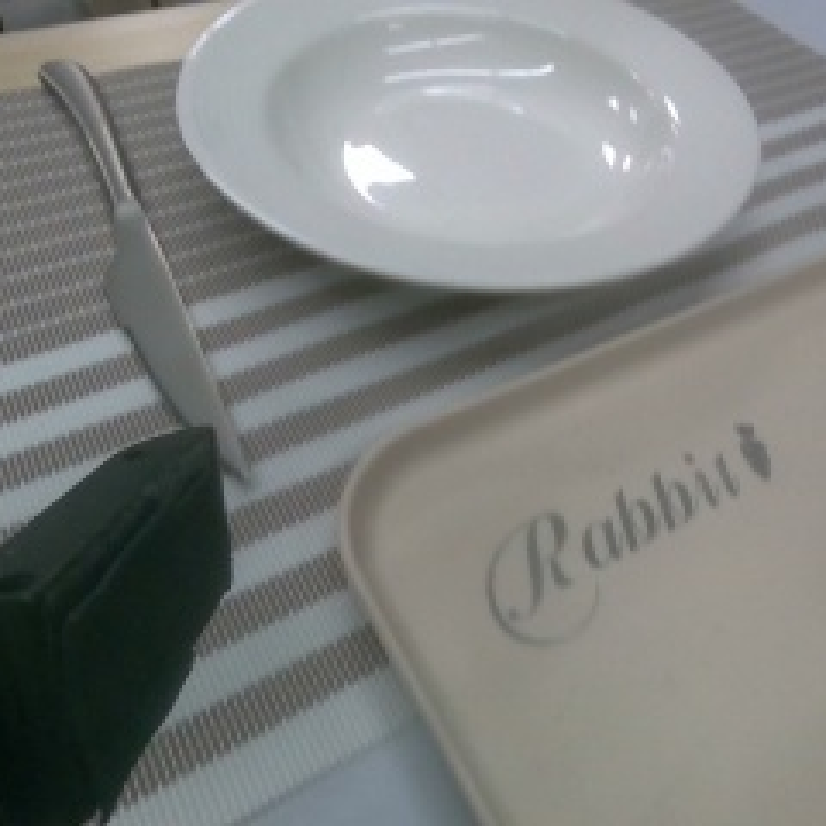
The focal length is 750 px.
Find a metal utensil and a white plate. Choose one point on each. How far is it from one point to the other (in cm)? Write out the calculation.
Metal utensil: at (142, 290), depth: about 24.0 cm
White plate: at (480, 146), depth: about 30.3 cm
Offset across the image: about 12.9 cm
Depth offset = 30.3 - 24.0 = 6.3 cm
Straight-line distance = sqrt(offset across the image^2 + depth offset^2) = sqrt(12.9^2 + 6.3^2) = 14.4 cm
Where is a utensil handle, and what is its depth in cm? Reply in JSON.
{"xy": [63, 77], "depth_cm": 30.3}
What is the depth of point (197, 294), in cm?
24.5
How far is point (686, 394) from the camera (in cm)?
23.5
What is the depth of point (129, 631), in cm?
6.8
